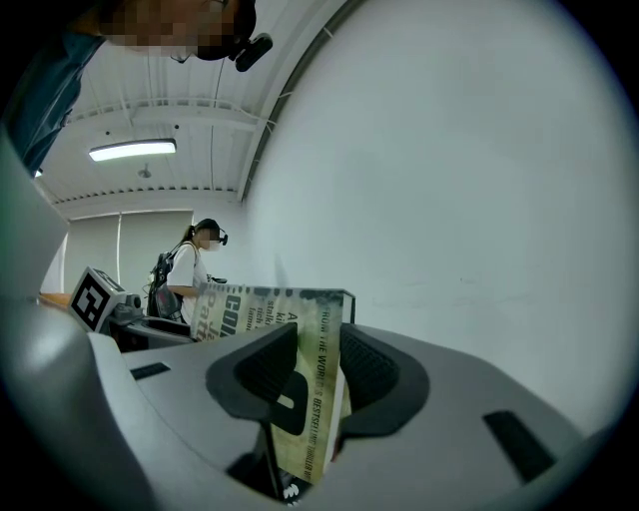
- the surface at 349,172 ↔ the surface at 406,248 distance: 36.5 centimetres
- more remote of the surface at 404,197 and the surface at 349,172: the surface at 349,172
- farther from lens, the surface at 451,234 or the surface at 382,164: the surface at 382,164
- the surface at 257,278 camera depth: 208.9 centimetres
